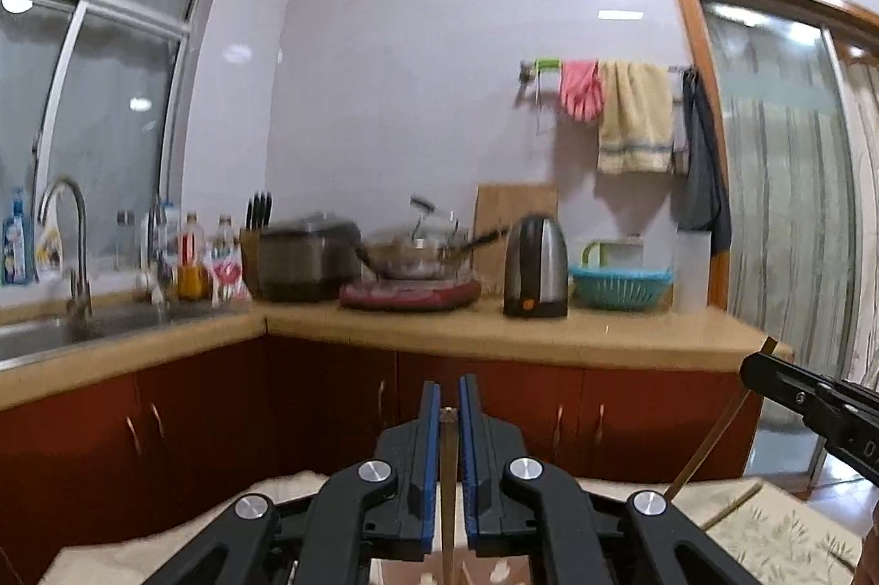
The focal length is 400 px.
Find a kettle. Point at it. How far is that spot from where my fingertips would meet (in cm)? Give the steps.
Where the fingertips would meet: at (447, 395), depth ~ 13.1 cm
Kettle: at (537, 252), depth ~ 81.0 cm
Forward = object depth - fingertip depth = 81.0 - 13.1 = 67.9 cm
Right of the fingertips ~ 18.5 cm
Down from the fingertips ~ -11.7 cm
Distance = sqrt(forward**2 + right**2 + down**2) = sqrt(67.9**2 + 18.5**2 + (-11.7)**2) = 71.3 cm
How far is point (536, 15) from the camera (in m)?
1.118
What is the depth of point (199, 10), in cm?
108.3
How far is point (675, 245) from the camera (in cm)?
92.8
